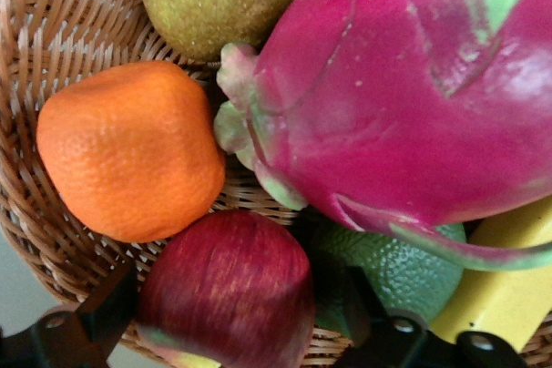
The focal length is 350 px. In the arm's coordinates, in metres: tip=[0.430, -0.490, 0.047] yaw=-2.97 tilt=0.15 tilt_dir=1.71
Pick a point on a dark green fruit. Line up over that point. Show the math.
Dark green fruit: pixel (396, 272)
Spot straight below the gripper: (241, 286)
Error right in the picture ≈ 0.066 m
Error up in the picture ≈ 0.016 m
Picture right, in the arm's axes = (cos(yaw), sin(yaw)) = (cos(-2.97), sin(-2.97)) = (-0.985, -0.171)
Picture up, in the arm's axes = (-sin(yaw), cos(yaw)) = (0.171, -0.985)
Move = error right × picture right + error up × picture up = 0.066 × (-0.985, -0.171) + 0.016 × (0.171, -0.985) = (-0.062, -0.027) m
New position = tip + move = (0.430, -0.490) + (-0.062, -0.027) = (0.368, -0.517) m
Length of the move = √((-0.062)² + (-0.027)²) = 0.068 m
Lined up before the move (within 0.02 m)? 0.068 ≥ 0.02, so no
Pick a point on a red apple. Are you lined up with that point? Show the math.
Red apple: pixel (229, 291)
Spot straight below the gripper: (241, 286)
Error right in the picture ≈ -0.001 m
Error up in the picture ≈ 0.024 m
Picture right, in the arm's axes = (cos(yaw), sin(yaw)) = (cos(-2.97), sin(-2.97)) = (-0.985, -0.171)
Picture up, in the arm's axes = (-sin(yaw), cos(yaw)) = (0.171, -0.985)
Move = error right × picture right + error up × picture up = -0.001 × (-0.985, -0.171) + 0.024 × (0.171, -0.985) = (0.005, -0.023) m
New position = tip + move = (0.430, -0.490) + (0.005, -0.023) = (0.435, -0.513) m
Length of the move = √(0.005² + (-0.023)²) = 0.024 m
Lined up (within 0.02 m)? 0.024 ≥ 0.02, so no
